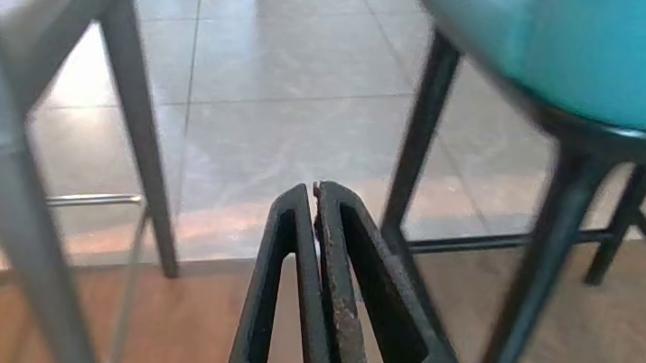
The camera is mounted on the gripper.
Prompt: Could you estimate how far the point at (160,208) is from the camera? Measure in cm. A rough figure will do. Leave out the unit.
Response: 92

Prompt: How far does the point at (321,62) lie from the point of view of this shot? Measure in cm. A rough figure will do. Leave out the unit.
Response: 173

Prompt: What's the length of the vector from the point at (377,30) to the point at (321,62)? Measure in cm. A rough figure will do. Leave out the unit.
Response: 30

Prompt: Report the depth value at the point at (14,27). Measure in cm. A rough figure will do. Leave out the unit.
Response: 43

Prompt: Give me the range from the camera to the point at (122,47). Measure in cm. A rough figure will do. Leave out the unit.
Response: 73

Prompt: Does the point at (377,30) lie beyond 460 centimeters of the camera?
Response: no

